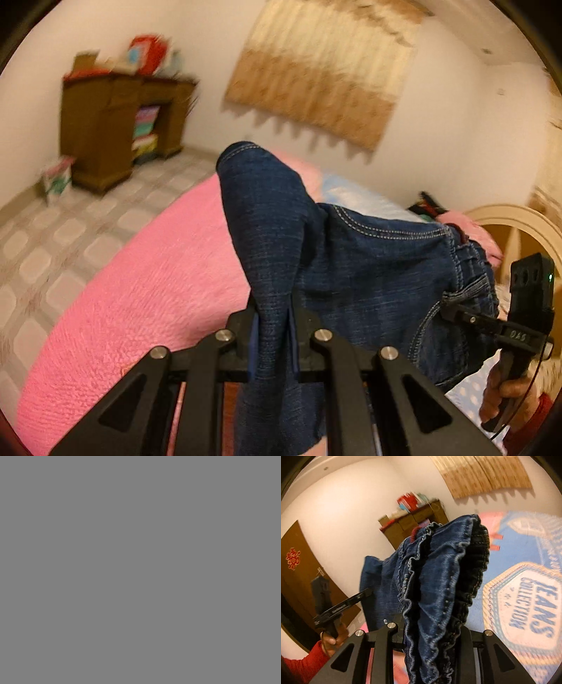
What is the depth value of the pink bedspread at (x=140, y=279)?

approximately 0.253 m

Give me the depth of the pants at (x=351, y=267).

approximately 0.159 m

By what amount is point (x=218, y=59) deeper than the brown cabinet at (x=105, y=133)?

approximately 0.616 m

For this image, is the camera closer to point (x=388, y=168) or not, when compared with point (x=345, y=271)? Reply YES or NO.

NO

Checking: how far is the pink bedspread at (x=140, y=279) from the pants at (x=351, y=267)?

approximately 0.266 m

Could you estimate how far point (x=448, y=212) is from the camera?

approximately 1.293 m

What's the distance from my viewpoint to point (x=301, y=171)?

approximately 0.966 m

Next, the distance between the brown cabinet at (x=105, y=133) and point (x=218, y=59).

approximately 1.357 m

